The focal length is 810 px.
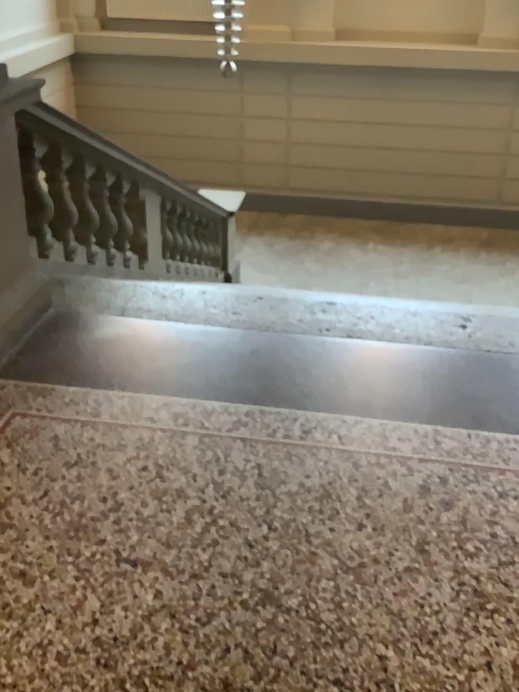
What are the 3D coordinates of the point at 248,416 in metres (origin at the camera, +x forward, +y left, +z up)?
(2.63, 0.03, -0.22)

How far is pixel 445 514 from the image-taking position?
222 cm

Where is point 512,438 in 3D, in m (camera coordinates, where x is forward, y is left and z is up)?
(2.54, -0.79, -0.29)

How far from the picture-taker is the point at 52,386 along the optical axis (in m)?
2.76

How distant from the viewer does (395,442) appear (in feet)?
8.22

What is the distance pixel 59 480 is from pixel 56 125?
1950 millimetres

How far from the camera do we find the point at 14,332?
2973mm

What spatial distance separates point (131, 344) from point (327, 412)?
2.67 feet

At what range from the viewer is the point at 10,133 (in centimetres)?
283

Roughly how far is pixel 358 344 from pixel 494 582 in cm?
119

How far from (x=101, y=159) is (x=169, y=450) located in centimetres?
208

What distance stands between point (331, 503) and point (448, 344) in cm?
102

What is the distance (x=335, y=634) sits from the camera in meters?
1.86

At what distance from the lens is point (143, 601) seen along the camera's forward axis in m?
1.93

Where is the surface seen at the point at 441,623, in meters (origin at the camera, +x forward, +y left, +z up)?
(1.89, -0.41, -0.63)

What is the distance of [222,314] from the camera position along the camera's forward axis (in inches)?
127

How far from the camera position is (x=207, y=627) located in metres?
1.87
